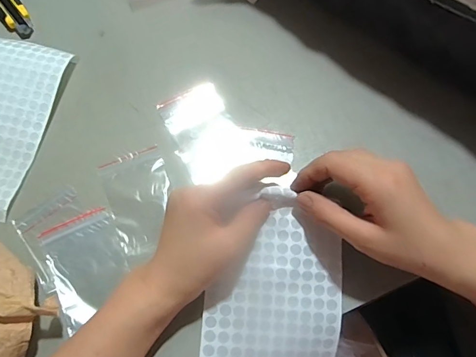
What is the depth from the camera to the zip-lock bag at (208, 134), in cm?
41.4
